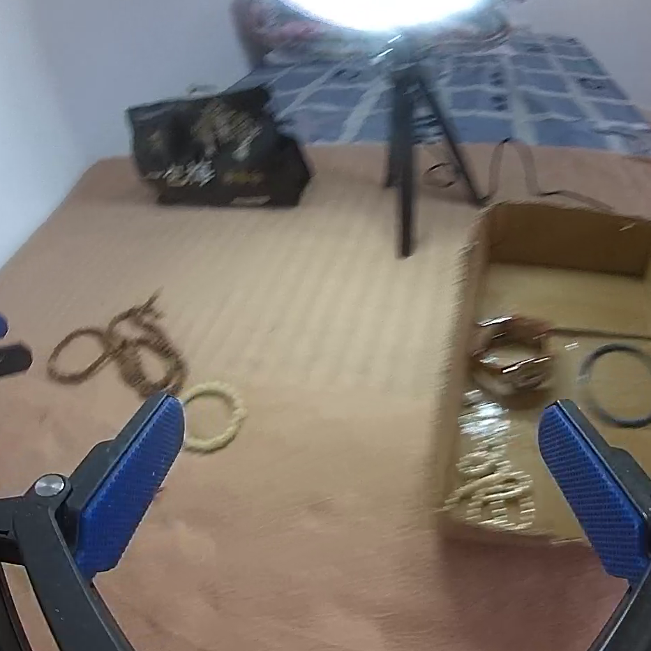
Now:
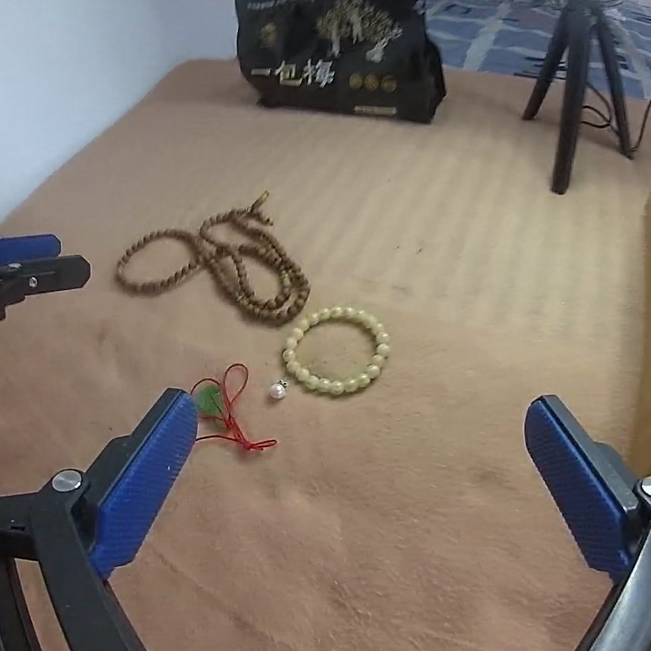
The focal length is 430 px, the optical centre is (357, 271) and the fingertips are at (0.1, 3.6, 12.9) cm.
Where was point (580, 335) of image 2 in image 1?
[403, 386]
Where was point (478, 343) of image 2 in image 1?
[313, 402]
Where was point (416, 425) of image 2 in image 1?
[263, 470]
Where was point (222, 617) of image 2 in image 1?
[139, 620]
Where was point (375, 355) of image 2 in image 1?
[233, 418]
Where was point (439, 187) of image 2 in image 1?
[295, 268]
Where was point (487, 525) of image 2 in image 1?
[319, 544]
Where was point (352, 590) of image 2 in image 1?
[224, 596]
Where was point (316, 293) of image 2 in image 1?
[193, 372]
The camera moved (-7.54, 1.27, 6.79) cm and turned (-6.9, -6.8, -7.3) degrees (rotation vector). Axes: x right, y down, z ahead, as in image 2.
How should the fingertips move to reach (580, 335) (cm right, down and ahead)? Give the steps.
Same point in image 1: (403, 386)
Lens distortion: too large to triangulate
Depth ≈ 23.4 cm
Right of the camera ≈ 13.6 cm
Down from the camera ≈ 3.9 cm
Offset = (right, down, depth) - fingertips = (13.6, 3.9, 23.4) - (0.1, 3.6, 12.9) = (13.5, 0.3, 10.5) cm
Between the fingers? no
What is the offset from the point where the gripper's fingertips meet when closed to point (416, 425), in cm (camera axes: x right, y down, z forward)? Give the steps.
Same point in image 1: (263, 470)
Lens distortion: too large to triangulate
Depth ≈ 21.2 cm
Right of the camera ≈ 3.1 cm
Down from the camera ≈ 8.0 cm
Offset = (right, down, depth) - fingertips = (3.1, 8.0, 21.2) - (0.1, 3.6, 12.9) = (3.0, 4.4, 8.3) cm
Between the fingers? no
